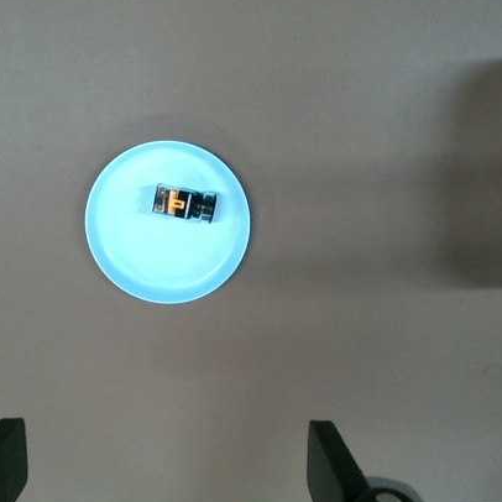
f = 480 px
Question: Along the approach direction, how far must the gripper still advance to reach the light blue plate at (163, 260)?
A: 75.9 inches B: 15.9 inches C: 7.3 inches D: 34.7 inches
Answer: B

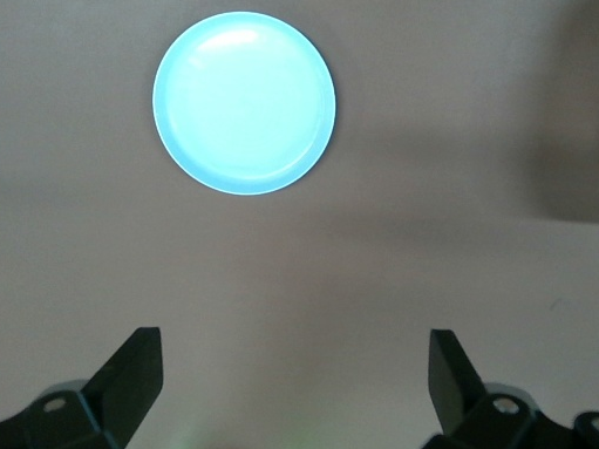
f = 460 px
Question: Along the approach direction, how far must the gripper still advance to reach the blue plate at (245, 99)?
A: 22.8 inches B: 12.6 inches
Answer: B

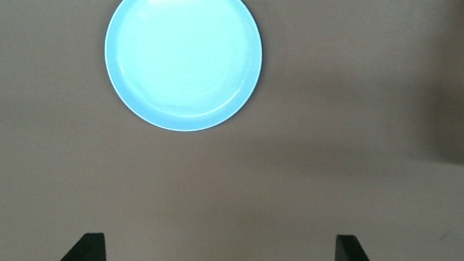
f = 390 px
Question: Along the approach direction, how far must the gripper still advance to reach the blue plate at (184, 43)?
A: 12.5 inches B: 6.5 inches
Answer: A

